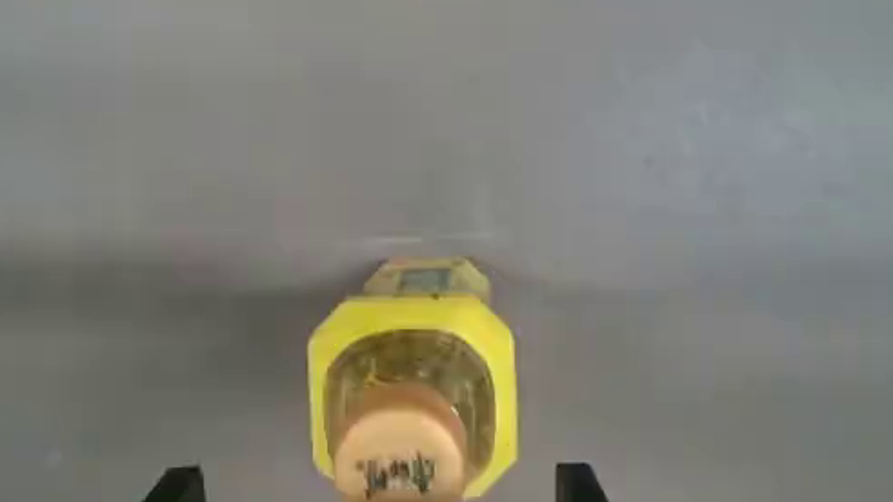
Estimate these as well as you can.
(1) What two moves in the plane normal to the approach direction would put the TCP in line with the small yellow bottle @ (x=411, y=362)?
Solution: Right 1 centimeter; up 2 centimeters.
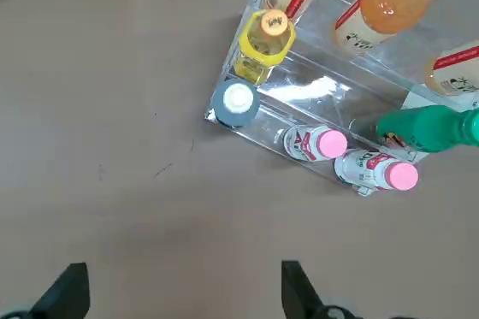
(2) What two moves in the plane normal to the approach direction would put the TCP in line with the green bottle @ (x=434, y=128)?
Solution: Right 30 centimeters; up 5 centimeters.
